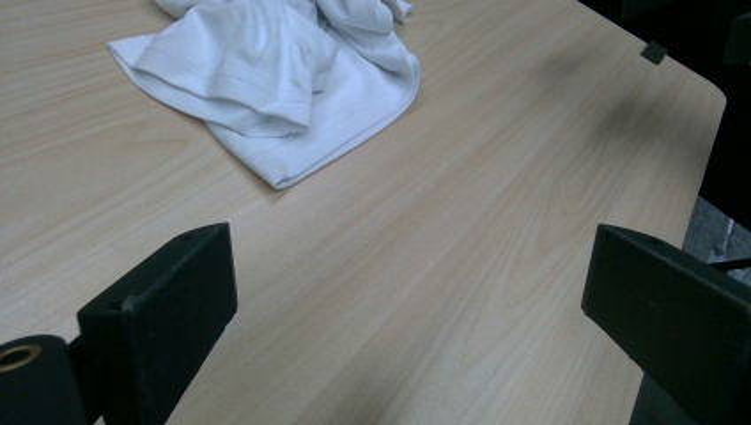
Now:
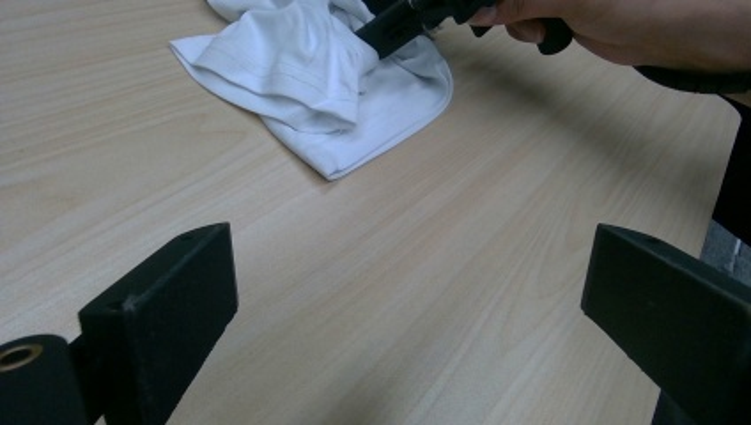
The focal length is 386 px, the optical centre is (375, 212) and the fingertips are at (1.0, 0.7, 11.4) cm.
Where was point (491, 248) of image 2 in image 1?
[456, 255]
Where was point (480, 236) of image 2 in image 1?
[444, 242]
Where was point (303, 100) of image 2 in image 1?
[250, 103]
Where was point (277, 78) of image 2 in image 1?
[221, 80]
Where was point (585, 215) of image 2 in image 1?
[560, 212]
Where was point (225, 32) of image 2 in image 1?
[168, 31]
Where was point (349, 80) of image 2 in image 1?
[301, 80]
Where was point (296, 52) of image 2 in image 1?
[242, 51]
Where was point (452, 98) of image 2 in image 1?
[417, 93]
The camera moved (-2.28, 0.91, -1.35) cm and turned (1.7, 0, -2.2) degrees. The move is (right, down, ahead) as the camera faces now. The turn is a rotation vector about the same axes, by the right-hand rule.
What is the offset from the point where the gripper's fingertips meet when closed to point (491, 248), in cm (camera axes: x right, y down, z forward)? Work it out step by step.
Same point in image 1: (456, 255)
Lens distortion: small
Without the rotation = (456, 255) rotated by (-1.7, 0, 2.2) degrees = (454, 270)
Disparity in x = 454 - 491 = -37 px
Pixels from centre = 454 - 375 = 79 px
Depth = (focal length · move right - pixels from centre · move ahead) / disparity = (386 · (-2.28) - 79 · (-1.35)) / (-37) = (-880.08 - (-106.65)) / (-37) = -773.43 / (-37) = 20.9 cm
Right of the camera = (x - centre x) · depth / focal length = (491 - 375) · 20.9 / 386 = 6.3 cm
Down from the camera = (y - centre y) · depth / focal length = (248 - 212) · 20.9 / 386 = 1.9 cm
Offset = (right, down, depth) - fingertips = (6.3, 1.9, 20.9) - (1.0, 0.7, 11.4) = (5.3, 1.2, 9.5) cm
Between the fingers? no
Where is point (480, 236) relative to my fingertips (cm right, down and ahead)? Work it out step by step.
Same point in image 1: (444, 242)
Lens distortion: small
Without the rotation = (444, 242) rotated by (-1.7, 0, 2.2) degrees = (443, 256)
Disparity in x = 443 - 480 = -37 px
Pixels from centre = 443 - 375 = 68 px
Depth = (focal length · move right - pixels from centre · move ahead) / disparity = (386 · (-2.28) - 68 · (-1.35)) / (-37) = (-880.08 - (-91.8)) / (-37) = -788.28 / (-37) = 21.3 cm
Right of the camera = (x - centre x) · depth / focal length = (480 - 375) · 21.3 / 386 = 5.8 cm
Down from the camera = (y - centre y) · depth / focal length = (236 - 212) · 21.3 / 386 = 1.3 cm
Offset = (right, down, depth) - fingertips = (5.8, 1.3, 21.3) - (1.0, 0.7, 11.4) = (4.8, 0.6, 9.9) cm
Between the fingers? no
